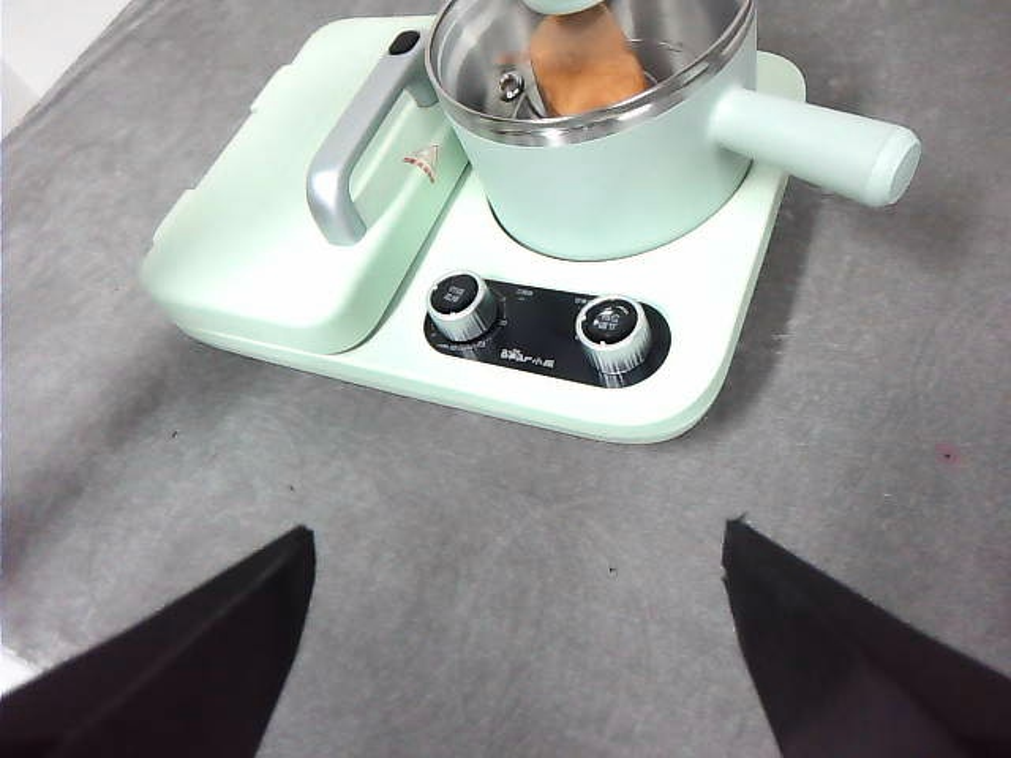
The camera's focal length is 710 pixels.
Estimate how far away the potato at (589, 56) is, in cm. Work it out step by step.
Physical span ≈ 4.5 cm
Edges: (535, 75), (627, 44)
Apparent span = √((627 - 535)² + (75 - 44)²) = 97 px
Depth = focal length · physical span / apparent span = 710 · 4.5 / 97 = 32.9 cm
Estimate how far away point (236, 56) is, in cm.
73.5
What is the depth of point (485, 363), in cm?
36.3
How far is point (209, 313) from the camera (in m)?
0.411
